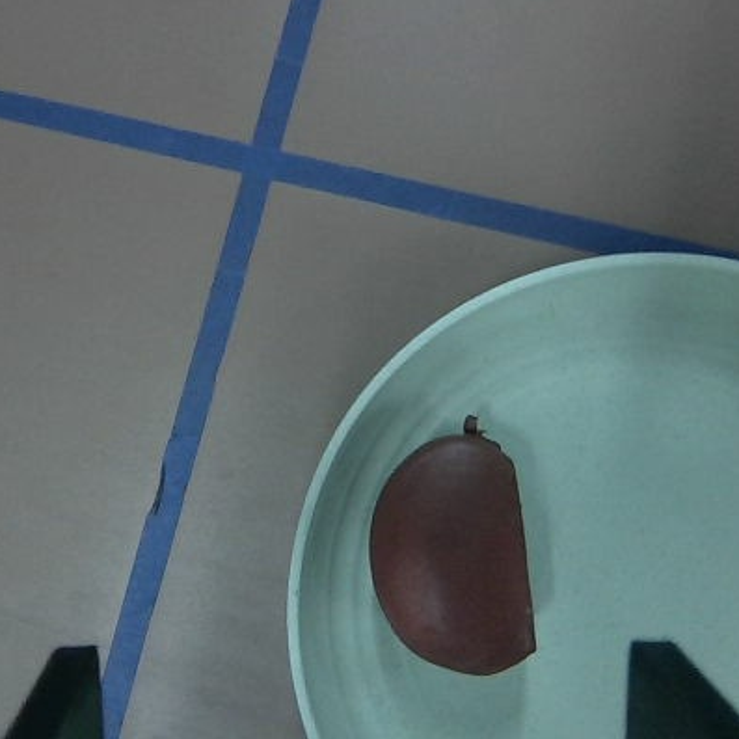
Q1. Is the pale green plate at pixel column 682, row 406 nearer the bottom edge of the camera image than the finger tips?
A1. no

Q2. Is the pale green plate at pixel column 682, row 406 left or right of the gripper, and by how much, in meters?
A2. right by 0.102

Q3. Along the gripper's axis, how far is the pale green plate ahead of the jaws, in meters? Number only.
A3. 0.095

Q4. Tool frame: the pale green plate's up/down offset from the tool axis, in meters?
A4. up by 0.032

